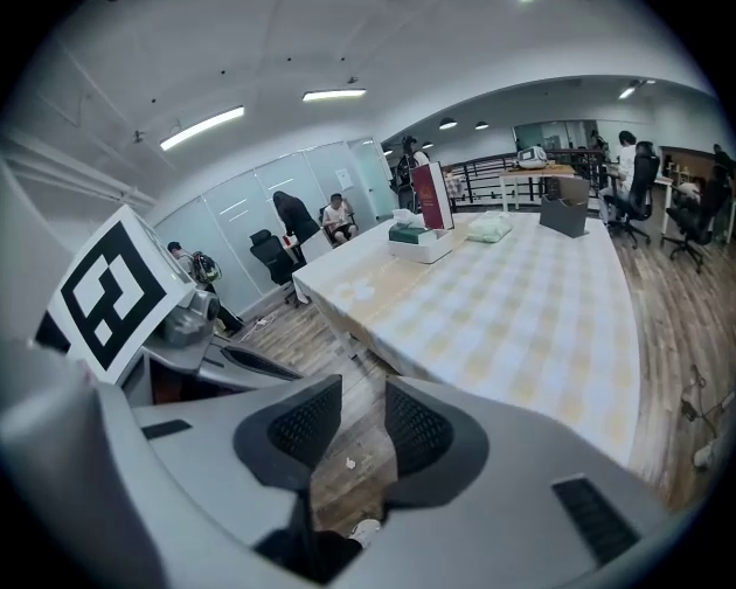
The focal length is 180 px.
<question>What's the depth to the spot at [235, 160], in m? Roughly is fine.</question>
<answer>About 2.36 m.</answer>
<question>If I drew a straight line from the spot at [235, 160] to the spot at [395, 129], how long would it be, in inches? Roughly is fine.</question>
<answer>About 149 in.</answer>
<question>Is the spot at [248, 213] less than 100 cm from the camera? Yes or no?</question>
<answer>No.</answer>
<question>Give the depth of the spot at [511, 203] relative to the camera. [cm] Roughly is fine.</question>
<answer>About 262 cm.</answer>
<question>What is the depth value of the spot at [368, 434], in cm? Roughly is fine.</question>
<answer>About 82 cm.</answer>
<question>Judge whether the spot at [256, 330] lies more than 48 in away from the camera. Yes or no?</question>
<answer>Yes.</answer>
